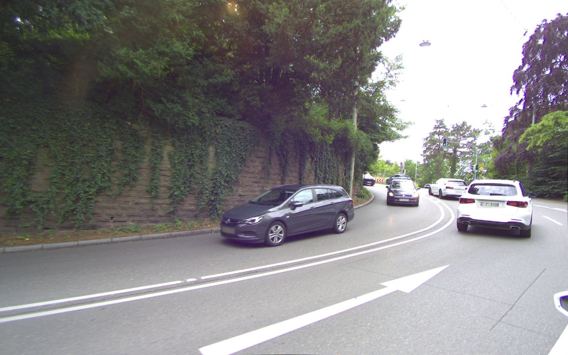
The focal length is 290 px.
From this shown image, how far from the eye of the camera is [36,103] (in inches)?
304

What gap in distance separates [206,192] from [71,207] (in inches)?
144

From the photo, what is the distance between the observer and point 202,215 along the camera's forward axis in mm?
9764

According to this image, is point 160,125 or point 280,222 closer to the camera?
point 280,222

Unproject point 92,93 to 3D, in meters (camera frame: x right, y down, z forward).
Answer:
(-5.80, -2.49, 8.71)

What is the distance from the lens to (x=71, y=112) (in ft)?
26.6

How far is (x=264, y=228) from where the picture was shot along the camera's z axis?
7.27m

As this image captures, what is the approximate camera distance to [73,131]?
26.2 ft

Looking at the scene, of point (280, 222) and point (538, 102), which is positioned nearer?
point (280, 222)

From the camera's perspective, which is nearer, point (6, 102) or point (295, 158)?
point (6, 102)

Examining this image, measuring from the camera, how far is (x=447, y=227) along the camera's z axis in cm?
978

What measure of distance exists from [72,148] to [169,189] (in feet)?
8.90

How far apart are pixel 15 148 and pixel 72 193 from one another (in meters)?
1.64

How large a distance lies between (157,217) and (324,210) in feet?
16.9

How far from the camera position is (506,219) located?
25.5 feet

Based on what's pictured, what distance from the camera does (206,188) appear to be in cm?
983

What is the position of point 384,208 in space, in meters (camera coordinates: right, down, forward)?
(4.98, 1.39, 14.75)

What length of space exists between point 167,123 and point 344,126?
29.7 ft

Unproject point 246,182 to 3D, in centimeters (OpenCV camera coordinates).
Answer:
(-151, 9, 1102)

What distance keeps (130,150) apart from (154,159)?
2.35 feet

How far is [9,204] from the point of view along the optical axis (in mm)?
7280

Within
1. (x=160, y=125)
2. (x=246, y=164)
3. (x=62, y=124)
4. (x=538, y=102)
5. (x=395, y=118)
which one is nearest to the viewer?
(x=62, y=124)

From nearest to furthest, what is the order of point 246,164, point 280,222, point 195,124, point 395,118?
point 280,222 → point 195,124 → point 246,164 → point 395,118
